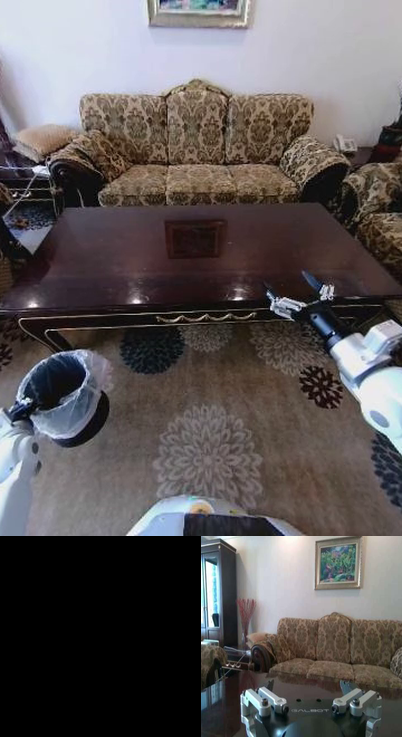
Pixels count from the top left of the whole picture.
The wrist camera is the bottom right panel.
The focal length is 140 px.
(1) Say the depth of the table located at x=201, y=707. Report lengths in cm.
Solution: 82.5 centimetres
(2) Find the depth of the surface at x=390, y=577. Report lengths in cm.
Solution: 225.5 centimetres
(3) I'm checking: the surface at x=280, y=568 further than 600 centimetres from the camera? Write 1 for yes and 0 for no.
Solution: 0
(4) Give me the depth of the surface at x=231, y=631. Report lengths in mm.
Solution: 2973 millimetres
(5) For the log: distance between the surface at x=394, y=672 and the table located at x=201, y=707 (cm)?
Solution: 207.2 centimetres
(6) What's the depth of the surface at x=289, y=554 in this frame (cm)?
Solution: 270.7 centimetres
